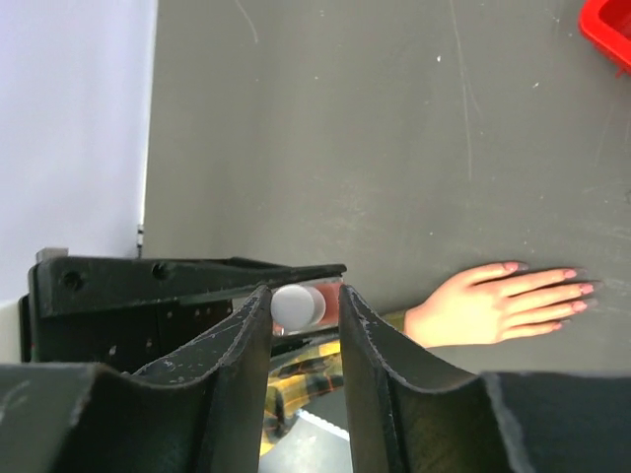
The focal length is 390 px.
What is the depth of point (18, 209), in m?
0.633
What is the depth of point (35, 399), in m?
0.032
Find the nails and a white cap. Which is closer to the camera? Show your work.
Nails: pixel (570, 273), depth ≈ 40.8 cm
White cap: pixel (297, 305), depth ≈ 13.3 cm
Comparison: 13.3 < 40.8
Answer: white cap
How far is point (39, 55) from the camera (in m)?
0.614
